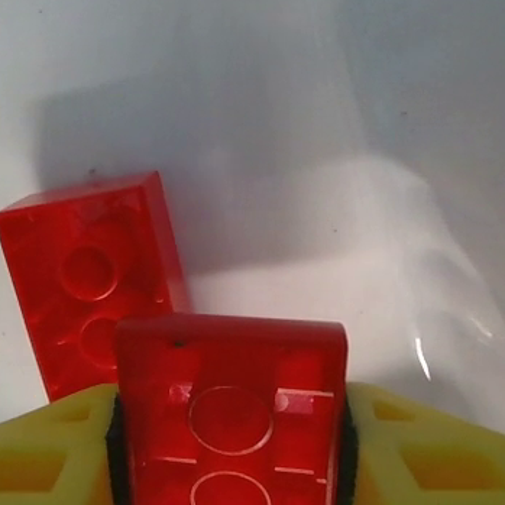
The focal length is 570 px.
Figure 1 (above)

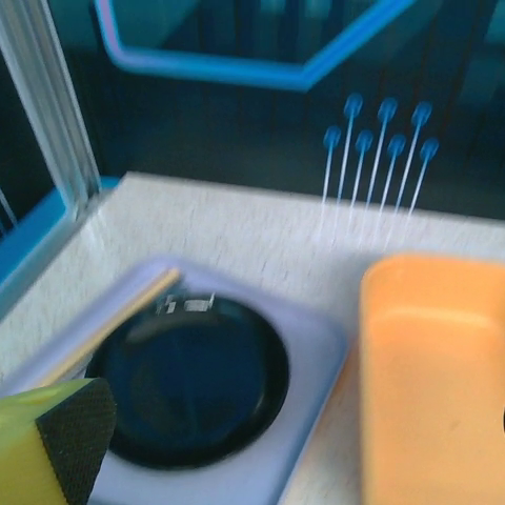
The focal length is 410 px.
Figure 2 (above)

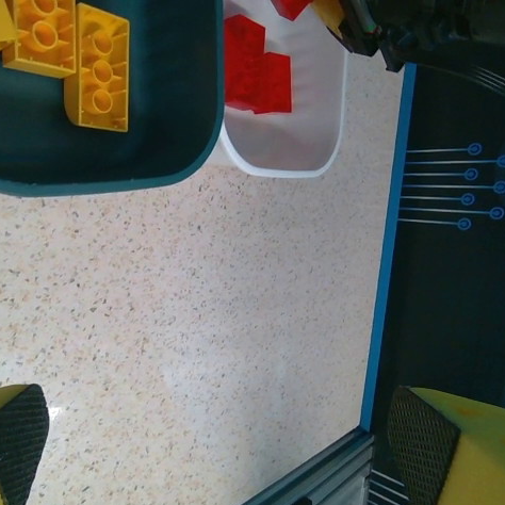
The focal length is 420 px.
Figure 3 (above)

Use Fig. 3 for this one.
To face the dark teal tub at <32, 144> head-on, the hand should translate 10.5 cm to the left and 2.3 cm up.
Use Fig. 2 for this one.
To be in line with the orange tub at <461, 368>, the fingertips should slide 12.7 cm to the right.
